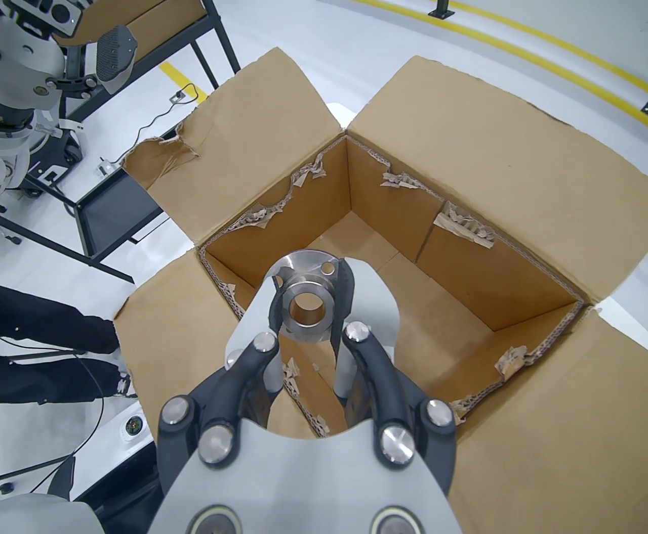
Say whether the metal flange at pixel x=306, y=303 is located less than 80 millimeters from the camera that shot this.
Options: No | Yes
No
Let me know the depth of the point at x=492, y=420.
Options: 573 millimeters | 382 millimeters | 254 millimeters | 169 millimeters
169 millimeters
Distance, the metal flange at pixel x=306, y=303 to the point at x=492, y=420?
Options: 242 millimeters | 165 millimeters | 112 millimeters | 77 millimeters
165 millimeters
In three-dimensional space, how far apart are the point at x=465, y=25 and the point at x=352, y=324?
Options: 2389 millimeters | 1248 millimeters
2389 millimeters
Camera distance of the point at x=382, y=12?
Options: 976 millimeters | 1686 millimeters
1686 millimeters
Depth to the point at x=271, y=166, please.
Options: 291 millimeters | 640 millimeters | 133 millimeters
291 millimeters
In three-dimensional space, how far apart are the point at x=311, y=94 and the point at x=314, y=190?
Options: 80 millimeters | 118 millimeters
118 millimeters
